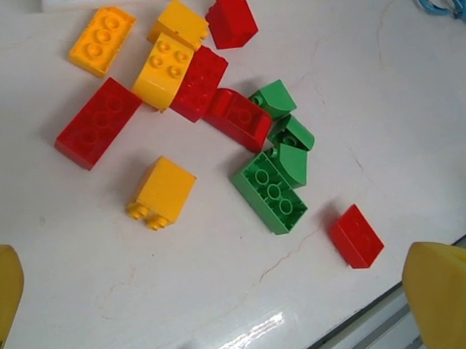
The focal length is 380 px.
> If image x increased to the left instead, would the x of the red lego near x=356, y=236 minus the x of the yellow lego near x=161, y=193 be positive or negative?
Negative
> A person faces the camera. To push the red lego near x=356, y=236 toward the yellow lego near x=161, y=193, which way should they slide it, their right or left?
Right
